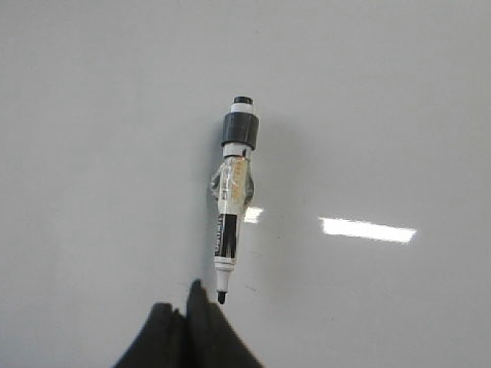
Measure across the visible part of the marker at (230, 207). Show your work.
Real size ≈ 13.8 cm
Edge pixels: (224, 303), (238, 96)
Apparent size = √((238 − 224)² + (303 − 96)²) = 207 px
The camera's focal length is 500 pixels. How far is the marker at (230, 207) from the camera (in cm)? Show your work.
Distance from the camera = focal length × real size ÷ apparent size = 500 × 13.8 ÷ 207 = 33.3 cm
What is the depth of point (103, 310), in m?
0.35
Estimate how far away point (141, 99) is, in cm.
36.5
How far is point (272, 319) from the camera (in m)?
0.35
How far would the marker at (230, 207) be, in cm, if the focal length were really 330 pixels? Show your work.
Distance from the camera = focal length × real size ÷ apparent size = 330 × 13.8 ÷ 207 = 22.0 cm
